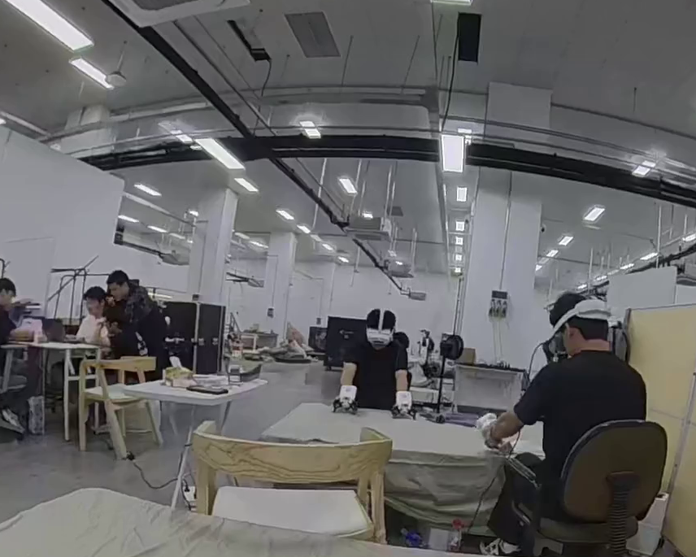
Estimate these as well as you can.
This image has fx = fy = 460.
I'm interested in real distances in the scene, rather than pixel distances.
est. distance pixel (197, 319) to pixel (476, 330) - 4.10 meters
closer to camera (pixel (592, 115) vs pixel (454, 429)) - pixel (454, 429)
depth reading for pixel (197, 319) - 6.81 meters
pixel (402, 43) camera depth - 6.33 meters
closer one (pixel (476, 330), pixel (253, 67)) - pixel (476, 330)
pixel (616, 396) depth value - 1.33 meters
est. distance pixel (253, 67) to pixel (616, 396) - 7.76 meters
